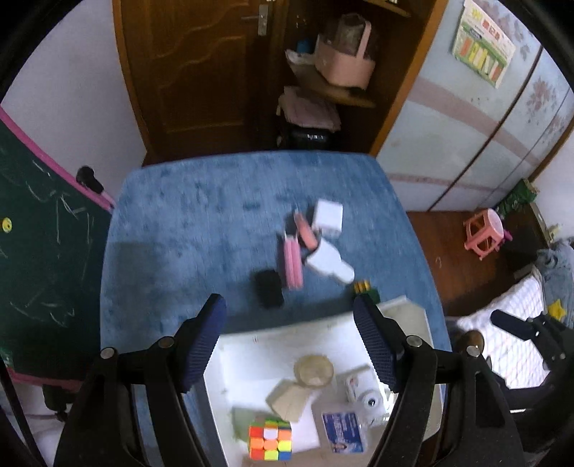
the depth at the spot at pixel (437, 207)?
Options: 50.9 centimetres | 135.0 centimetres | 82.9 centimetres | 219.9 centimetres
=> 135.0 centimetres
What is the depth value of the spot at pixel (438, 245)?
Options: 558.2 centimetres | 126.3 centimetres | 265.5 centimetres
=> 126.3 centimetres
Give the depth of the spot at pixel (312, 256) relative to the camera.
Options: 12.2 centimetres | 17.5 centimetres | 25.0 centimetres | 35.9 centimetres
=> 35.9 centimetres
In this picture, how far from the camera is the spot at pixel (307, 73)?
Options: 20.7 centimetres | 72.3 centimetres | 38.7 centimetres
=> 72.3 centimetres
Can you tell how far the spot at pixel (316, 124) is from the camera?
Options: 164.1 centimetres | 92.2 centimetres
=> 92.2 centimetres
